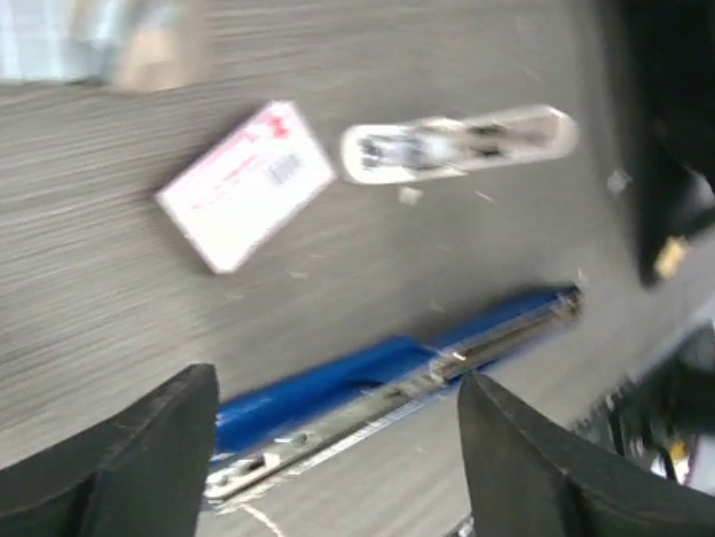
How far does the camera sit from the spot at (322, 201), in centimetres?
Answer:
~29 cm
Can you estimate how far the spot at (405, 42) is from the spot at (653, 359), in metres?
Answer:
~0.36 m
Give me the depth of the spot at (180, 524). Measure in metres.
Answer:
~0.12 m
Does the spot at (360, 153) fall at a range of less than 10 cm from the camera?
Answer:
nope
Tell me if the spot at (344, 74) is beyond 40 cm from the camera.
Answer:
nope
